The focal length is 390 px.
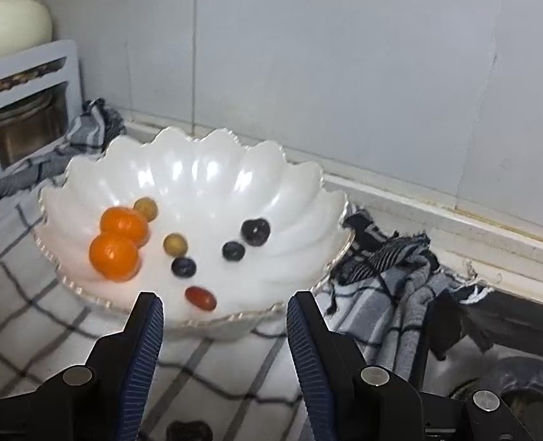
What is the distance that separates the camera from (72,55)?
0.45 m

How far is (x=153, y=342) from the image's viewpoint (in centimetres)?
10.4

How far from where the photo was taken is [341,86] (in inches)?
15.41

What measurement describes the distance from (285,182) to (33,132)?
0.35m

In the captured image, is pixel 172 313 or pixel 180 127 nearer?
pixel 172 313

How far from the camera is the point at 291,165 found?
0.42 m

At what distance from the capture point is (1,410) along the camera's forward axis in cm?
6.2

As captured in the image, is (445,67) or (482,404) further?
(445,67)

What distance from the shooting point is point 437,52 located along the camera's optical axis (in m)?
0.33

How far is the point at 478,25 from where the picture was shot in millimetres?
302

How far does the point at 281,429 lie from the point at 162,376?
0.306 ft

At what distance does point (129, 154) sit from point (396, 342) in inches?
12.95

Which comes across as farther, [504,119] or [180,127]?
[180,127]

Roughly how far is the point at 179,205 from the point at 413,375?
11.62 inches

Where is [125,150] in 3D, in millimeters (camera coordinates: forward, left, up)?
(405, 161, 78)

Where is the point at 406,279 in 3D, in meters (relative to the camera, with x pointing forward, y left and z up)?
(0.335, -0.122, -0.054)

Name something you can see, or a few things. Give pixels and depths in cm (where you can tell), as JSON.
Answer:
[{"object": "dark gas hob", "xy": [535, 407]}, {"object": "stray fruit", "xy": [189, 437], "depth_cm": 20.8}]

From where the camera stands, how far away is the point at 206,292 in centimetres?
30.6
